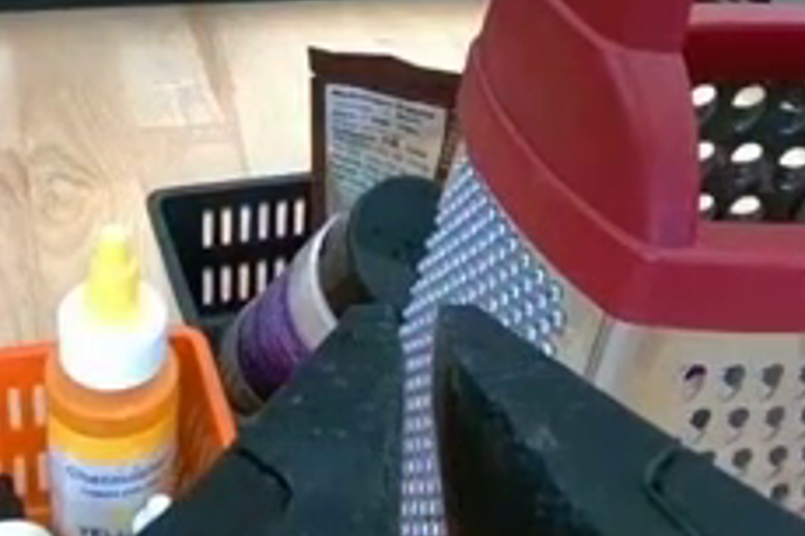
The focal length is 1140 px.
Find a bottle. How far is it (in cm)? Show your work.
Position in the image: (110, 376)
Opposite edges: (47, 399), (176, 399)
Span in pixels = 176 - 47 = 129 px
Real span ≈ 3.3 cm
Distance from the camera = focal length · real span / span in pixels = 1140 · 3.3 / 129 = 29.2 cm
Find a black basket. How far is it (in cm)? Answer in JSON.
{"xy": [229, 222], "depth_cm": 40.6}
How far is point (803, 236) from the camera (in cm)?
18.0
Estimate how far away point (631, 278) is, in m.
0.178
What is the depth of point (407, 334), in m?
0.248
